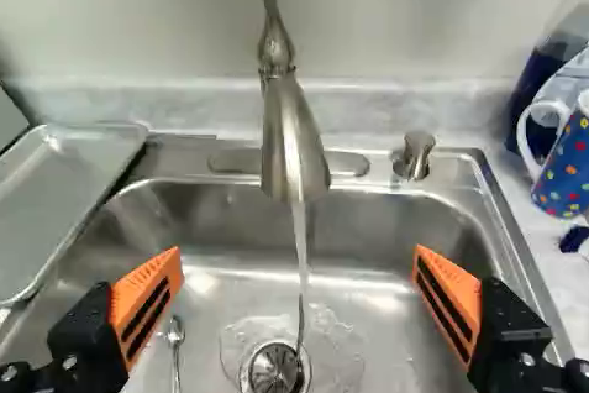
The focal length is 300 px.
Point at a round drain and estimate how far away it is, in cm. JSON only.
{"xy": [277, 377], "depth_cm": 47.6}
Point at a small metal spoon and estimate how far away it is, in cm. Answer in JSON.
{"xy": [175, 334], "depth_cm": 51.0}
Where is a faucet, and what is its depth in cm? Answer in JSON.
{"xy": [296, 174], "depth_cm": 21.1}
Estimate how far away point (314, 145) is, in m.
0.214
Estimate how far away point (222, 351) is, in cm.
50.3
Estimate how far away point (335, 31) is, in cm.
43.4
